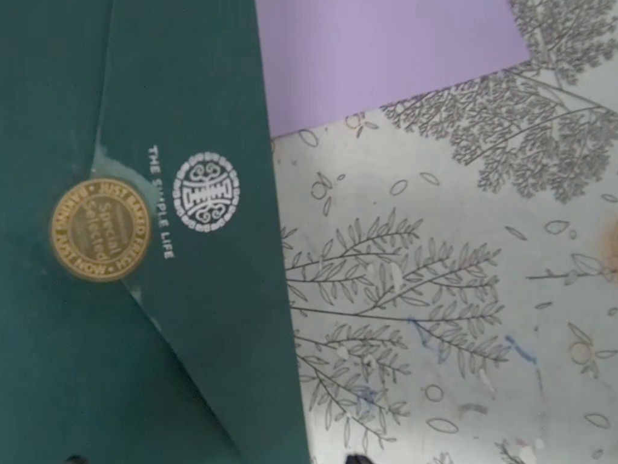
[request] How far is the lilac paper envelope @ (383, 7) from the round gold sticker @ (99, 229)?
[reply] 13.8 centimetres
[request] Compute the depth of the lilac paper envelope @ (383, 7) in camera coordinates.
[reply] 17.2 centimetres
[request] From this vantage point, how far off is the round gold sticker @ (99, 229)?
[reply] 9.3 centimetres
